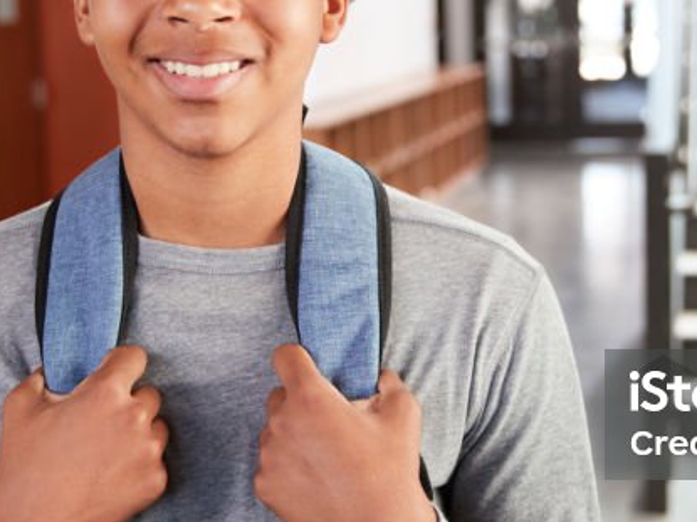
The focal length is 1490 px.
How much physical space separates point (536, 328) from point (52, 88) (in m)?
6.59

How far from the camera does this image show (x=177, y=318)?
3.35 feet

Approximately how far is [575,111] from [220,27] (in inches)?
567

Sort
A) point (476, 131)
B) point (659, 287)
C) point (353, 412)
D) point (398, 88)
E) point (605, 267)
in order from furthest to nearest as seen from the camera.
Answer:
point (476, 131)
point (398, 88)
point (605, 267)
point (659, 287)
point (353, 412)

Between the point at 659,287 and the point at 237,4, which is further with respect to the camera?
the point at 659,287

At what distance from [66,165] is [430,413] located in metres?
6.59

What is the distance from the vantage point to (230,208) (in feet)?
3.42

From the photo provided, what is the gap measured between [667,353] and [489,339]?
389 centimetres

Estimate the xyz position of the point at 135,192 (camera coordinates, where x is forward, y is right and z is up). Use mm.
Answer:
(1059, -149, 49)

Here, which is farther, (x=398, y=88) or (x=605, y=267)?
(x=398, y=88)

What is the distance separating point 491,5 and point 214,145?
14.4 m

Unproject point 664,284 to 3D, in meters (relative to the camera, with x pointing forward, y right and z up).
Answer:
(4.65, 0.99, -0.07)

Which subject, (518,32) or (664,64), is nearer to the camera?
(664,64)

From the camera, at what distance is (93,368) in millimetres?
975

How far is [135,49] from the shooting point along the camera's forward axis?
1.00m

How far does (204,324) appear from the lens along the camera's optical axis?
1019 millimetres

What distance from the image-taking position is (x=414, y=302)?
1039 mm

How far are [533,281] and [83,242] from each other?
0.32 m

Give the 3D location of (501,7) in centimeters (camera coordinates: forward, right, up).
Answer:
(1517, 157, 260)

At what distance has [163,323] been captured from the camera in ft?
3.34

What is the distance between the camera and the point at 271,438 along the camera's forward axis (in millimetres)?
922

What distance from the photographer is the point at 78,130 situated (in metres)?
7.45

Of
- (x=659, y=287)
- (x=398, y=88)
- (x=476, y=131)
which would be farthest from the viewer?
(x=476, y=131)
